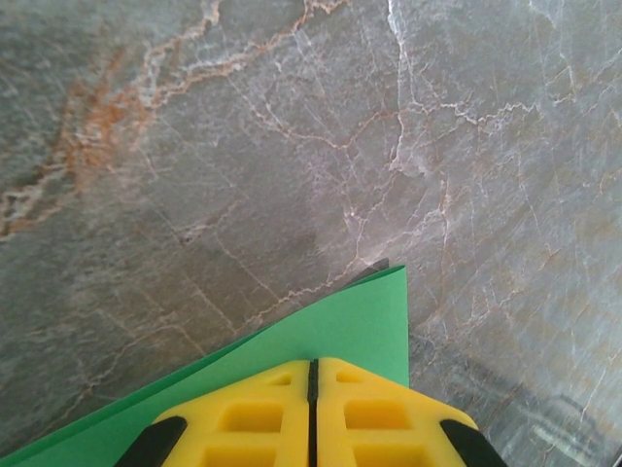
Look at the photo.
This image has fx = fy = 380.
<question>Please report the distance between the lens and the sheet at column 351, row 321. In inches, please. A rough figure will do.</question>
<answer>4 in</answer>
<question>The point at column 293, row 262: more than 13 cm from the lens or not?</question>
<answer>No</answer>
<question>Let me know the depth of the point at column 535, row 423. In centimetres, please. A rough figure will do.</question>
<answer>20 cm</answer>
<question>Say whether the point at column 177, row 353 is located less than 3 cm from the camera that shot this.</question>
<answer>No</answer>
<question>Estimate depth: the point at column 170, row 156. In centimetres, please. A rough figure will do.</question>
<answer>6 cm</answer>
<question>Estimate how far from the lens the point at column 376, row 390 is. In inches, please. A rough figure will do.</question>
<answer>3 in</answer>
